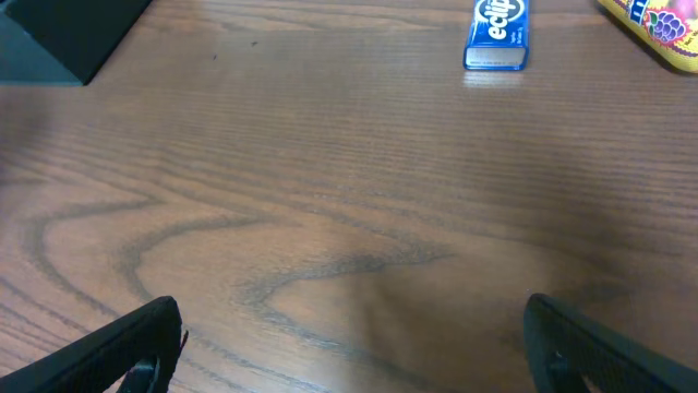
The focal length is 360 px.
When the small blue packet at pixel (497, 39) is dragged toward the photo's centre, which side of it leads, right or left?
left
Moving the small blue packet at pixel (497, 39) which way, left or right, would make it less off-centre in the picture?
left
